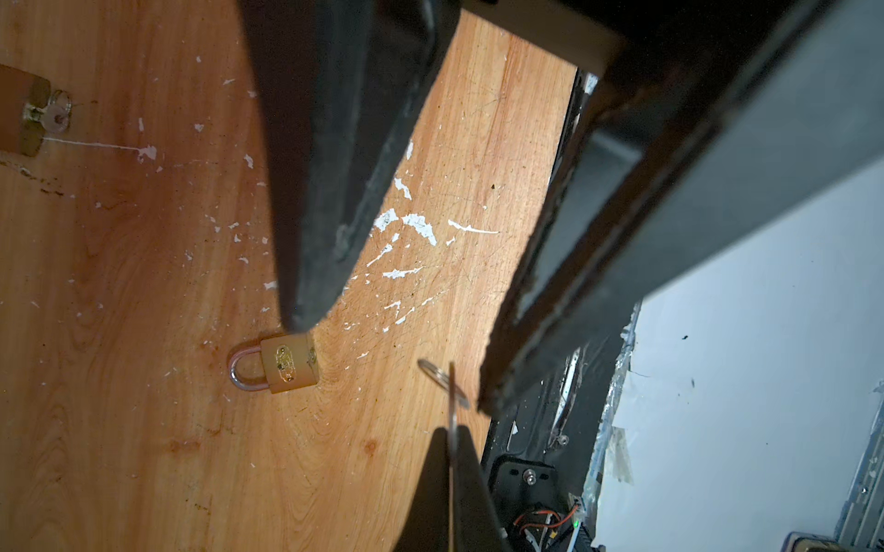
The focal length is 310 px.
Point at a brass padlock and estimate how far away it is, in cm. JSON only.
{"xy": [290, 363], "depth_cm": 27.4}
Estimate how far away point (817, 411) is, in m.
0.385
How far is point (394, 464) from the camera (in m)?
0.315
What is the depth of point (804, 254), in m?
0.358
